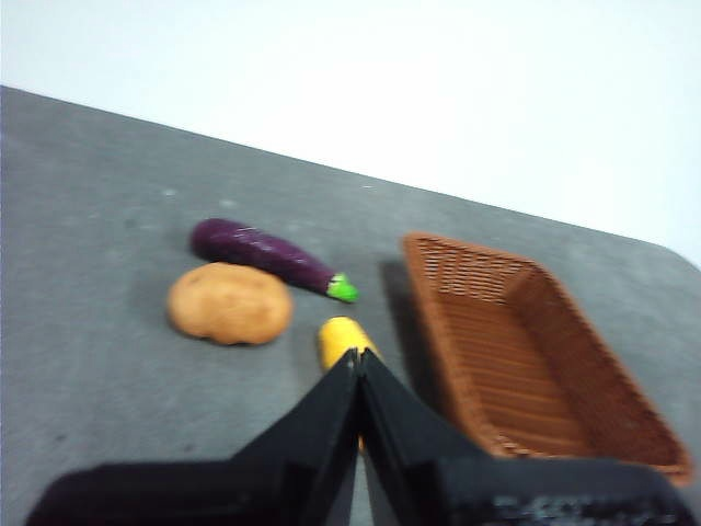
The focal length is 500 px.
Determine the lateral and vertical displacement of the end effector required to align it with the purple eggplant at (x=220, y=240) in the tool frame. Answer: 13.0 centimetres to the left; 7.2 centimetres down.
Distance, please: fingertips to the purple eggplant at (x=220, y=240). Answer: About 36.2 centimetres.
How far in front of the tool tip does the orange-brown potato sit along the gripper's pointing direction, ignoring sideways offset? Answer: About 22.0 centimetres.
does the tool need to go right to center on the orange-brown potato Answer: Nope.
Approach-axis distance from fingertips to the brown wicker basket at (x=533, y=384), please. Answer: About 30.1 centimetres.
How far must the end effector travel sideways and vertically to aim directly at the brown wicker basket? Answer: 17.1 centimetres to the right; 20.9 centimetres down.
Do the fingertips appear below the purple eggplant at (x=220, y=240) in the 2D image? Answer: Yep.
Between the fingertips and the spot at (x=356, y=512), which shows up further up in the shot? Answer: The fingertips.
